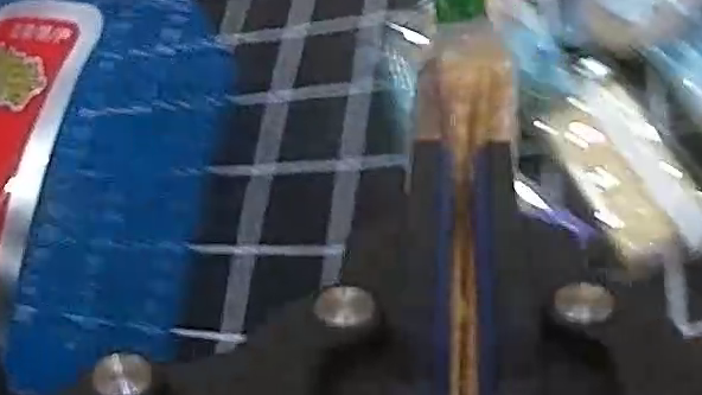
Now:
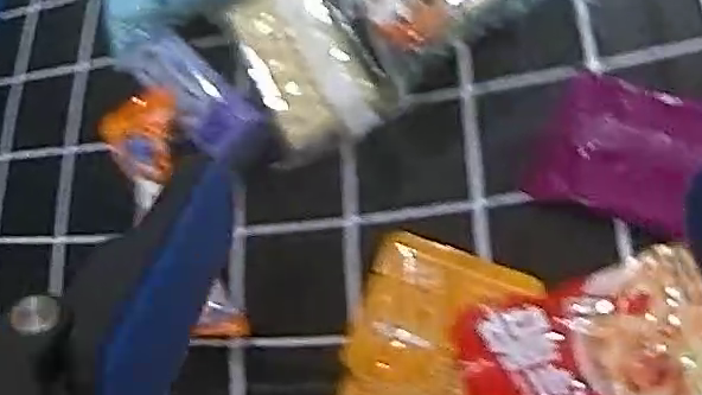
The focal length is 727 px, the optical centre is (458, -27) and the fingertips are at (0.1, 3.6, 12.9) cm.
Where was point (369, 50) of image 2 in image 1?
out of view
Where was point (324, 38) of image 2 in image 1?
[651, 153]
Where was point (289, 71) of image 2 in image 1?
[619, 184]
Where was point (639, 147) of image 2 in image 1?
out of view
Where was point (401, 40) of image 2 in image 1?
out of view
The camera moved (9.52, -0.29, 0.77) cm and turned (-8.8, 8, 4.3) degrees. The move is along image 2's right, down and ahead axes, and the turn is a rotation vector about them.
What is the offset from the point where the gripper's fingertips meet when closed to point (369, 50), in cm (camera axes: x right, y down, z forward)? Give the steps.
In image 1: out of view, so can't triangulate
Estimated depth ≈ 28.8 cm
Right of the camera = (x - centre x) * depth / focal length = (369 - 458) * 28.8 / 727 = -3.5 cm
Down from the camera = (y - centre y) * depth / focal length = (50 - (-27)) * 28.8 / 727 = 3.1 cm
Offset = (right, down, depth) - fingertips = (-3.5, 3.1, 28.8) - (0.1, 3.6, 12.9) = (-3.6, -0.5, 15.9) cm
Between the fingers? no
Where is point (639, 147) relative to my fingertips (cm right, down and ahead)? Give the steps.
In image 1: out of view, so can't triangulate
Estimated depth ≈ 24.1 cm
Right of the camera ≈ 6.3 cm
Down from the camera ≈ 6.0 cm
Offset = (right, down, depth) - fingertips = (6.3, 6.0, 24.1) - (0.1, 3.6, 12.9) = (6.2, 2.4, 11.2) cm
Between the fingers? no
